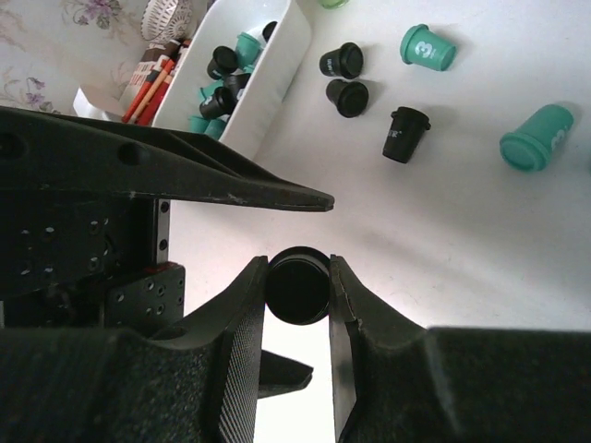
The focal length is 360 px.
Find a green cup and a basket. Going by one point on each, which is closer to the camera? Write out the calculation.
Green cup: pixel (423, 48), depth ≈ 32.6 cm
Basket: pixel (167, 17), depth ≈ 60.7 cm
Depths: 32.6 < 60.7
Answer: green cup
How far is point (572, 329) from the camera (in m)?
0.232
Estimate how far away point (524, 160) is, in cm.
25.8
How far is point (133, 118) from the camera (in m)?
0.615
